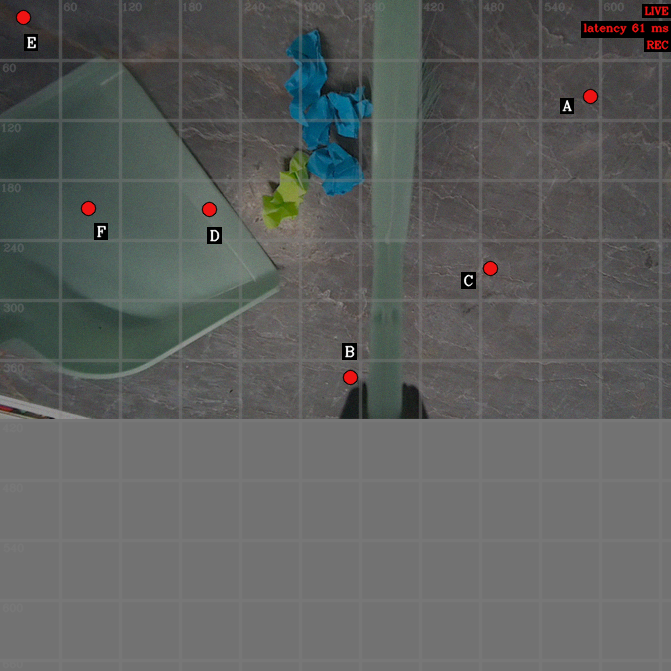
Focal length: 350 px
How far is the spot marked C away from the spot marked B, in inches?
5.6 inches
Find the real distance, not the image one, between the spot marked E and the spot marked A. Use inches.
11.0 inches
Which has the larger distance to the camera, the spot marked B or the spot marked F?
the spot marked B
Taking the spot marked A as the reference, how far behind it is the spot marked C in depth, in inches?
2.2 inches
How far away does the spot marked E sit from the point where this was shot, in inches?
6.8 inches
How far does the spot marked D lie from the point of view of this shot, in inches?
8.6 inches
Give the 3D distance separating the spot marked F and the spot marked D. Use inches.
2.4 inches
